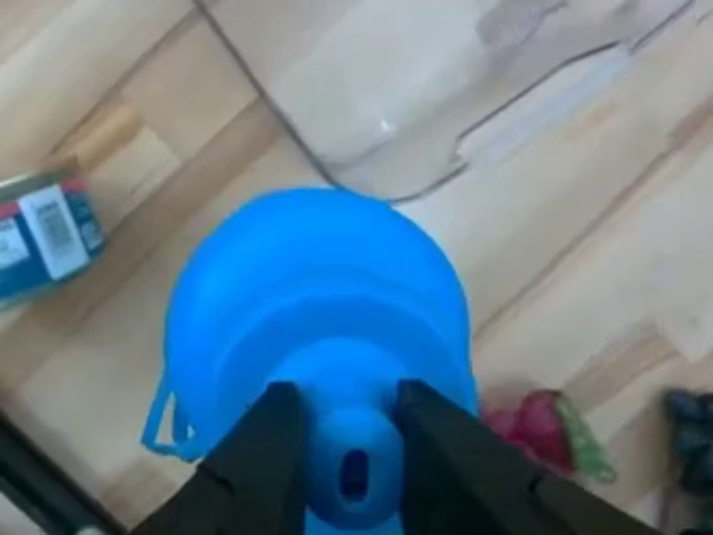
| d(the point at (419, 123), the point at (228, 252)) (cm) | 23 |
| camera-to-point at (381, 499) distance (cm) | 10 |
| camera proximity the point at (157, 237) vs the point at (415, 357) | point at (415, 357) |
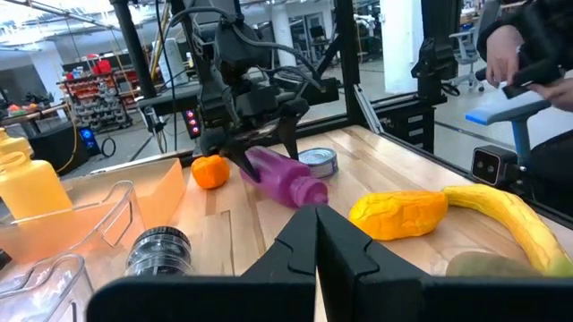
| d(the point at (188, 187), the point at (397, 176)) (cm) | 41 |
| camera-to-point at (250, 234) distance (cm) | 41 |
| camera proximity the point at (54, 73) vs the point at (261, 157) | point at (261, 157) |
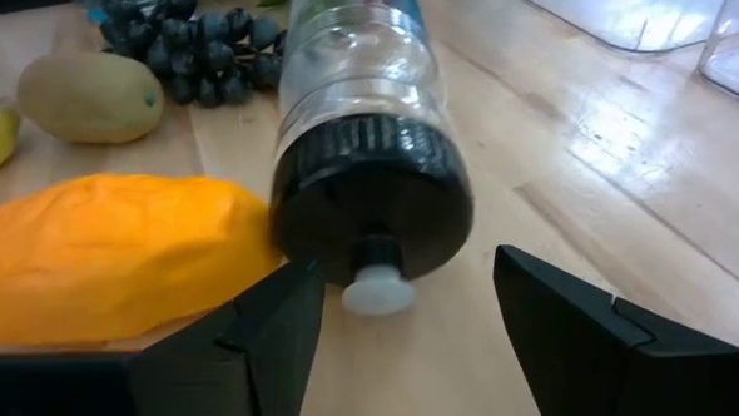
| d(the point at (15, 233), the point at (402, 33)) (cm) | 15 |
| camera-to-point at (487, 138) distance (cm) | 22 |
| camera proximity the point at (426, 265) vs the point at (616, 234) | point at (426, 265) |
